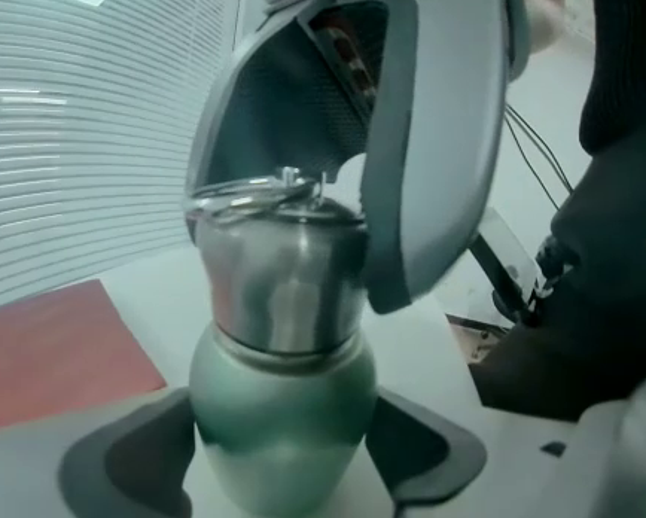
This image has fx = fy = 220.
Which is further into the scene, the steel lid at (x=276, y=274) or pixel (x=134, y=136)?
pixel (x=134, y=136)
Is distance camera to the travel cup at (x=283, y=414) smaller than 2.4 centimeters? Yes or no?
no
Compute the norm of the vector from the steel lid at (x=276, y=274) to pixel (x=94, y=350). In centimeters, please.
17.7 centimeters
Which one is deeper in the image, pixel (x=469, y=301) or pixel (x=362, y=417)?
pixel (x=469, y=301)
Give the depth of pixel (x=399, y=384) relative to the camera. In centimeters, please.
18.1 centimeters
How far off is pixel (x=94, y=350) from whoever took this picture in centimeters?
10.4 centimeters
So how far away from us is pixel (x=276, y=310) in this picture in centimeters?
4.6 centimeters
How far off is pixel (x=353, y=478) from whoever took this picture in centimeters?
9.9 centimeters
